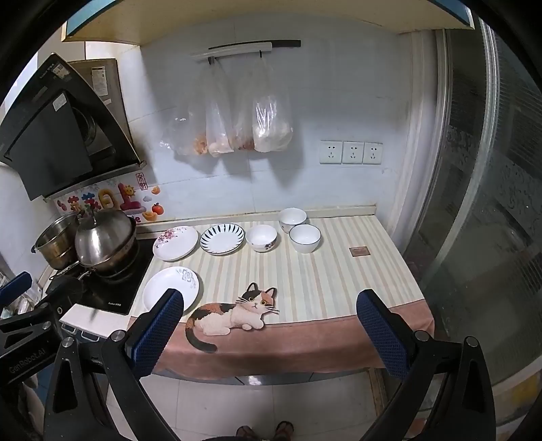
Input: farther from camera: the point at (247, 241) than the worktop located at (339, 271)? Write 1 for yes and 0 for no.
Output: 1
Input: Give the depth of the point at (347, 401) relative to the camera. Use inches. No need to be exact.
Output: 32 inches
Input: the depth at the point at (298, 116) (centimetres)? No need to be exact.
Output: 62 centimetres
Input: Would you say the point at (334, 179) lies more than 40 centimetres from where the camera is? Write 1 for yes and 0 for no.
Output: 1
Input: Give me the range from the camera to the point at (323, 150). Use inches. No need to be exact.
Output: 28 inches
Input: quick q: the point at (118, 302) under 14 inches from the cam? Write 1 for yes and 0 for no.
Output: 0
